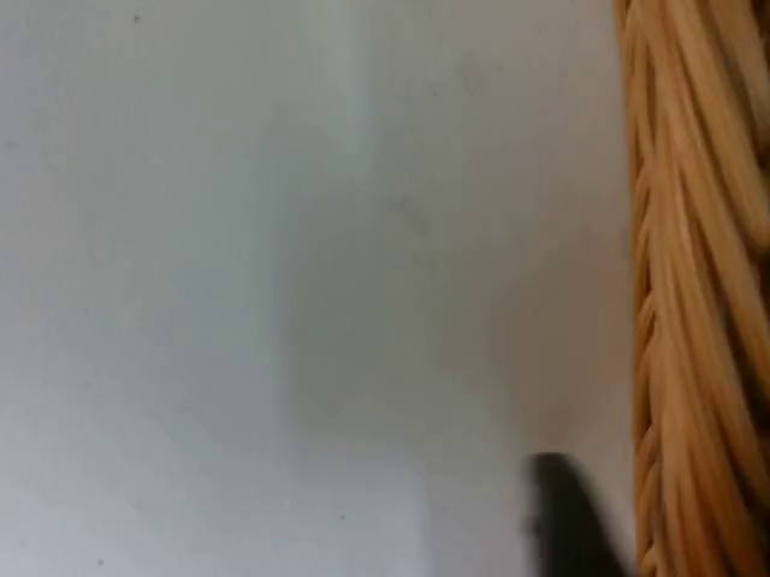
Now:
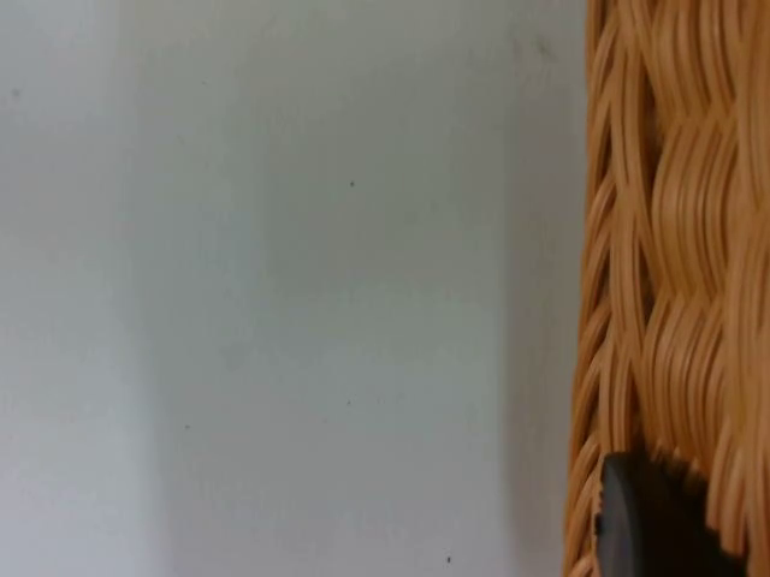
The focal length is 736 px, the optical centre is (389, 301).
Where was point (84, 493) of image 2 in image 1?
out of view
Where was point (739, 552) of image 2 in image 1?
on the gripper
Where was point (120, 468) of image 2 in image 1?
out of view
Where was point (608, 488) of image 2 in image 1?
on the gripper
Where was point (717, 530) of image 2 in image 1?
on the gripper
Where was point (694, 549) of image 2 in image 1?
on the gripper
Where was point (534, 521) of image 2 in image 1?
out of view
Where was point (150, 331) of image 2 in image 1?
out of view
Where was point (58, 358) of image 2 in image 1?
out of view
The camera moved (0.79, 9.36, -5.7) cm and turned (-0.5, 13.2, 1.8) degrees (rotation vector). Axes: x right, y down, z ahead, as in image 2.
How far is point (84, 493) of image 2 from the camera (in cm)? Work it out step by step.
Match in image 1: out of view, so can't triangulate
Depth ≈ 19.8 cm
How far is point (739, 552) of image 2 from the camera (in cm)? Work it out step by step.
Match in image 1: it moves with the camera, so can't triangulate
Depth ≈ 9.6 cm
